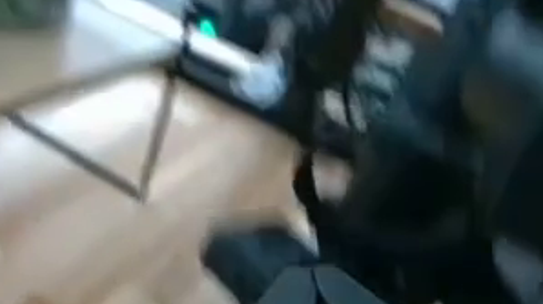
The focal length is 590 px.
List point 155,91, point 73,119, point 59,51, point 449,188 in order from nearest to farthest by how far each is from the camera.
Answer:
point 449,188, point 59,51, point 73,119, point 155,91

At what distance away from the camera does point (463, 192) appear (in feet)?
0.713

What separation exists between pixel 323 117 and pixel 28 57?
42.3 cm

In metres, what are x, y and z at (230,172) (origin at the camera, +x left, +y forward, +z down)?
(0.042, 0.595, 0.021)

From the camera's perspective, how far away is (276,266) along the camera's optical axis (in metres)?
0.179

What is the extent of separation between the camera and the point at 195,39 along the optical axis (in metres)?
0.842

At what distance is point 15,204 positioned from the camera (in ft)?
1.473

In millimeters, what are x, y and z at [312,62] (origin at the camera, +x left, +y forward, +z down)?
(-47, 687, -101)

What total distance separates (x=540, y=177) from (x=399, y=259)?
0.083 meters

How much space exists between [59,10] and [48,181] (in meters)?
0.160

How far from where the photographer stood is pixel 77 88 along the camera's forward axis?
35.0 centimetres

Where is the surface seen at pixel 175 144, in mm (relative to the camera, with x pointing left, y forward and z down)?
(98, 606, -7)

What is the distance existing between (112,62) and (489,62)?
27.7cm

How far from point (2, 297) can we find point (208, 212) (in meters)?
0.198

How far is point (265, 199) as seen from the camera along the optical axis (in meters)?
0.574

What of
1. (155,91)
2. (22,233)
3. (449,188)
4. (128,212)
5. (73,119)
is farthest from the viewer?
(155,91)

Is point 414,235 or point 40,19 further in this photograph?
point 40,19

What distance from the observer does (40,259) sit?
0.409 m

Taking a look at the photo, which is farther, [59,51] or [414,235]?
[59,51]

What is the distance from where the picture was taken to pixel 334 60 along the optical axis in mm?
673

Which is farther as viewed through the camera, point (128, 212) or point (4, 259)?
point (128, 212)

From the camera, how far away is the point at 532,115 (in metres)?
0.141

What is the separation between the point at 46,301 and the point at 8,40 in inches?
6.56
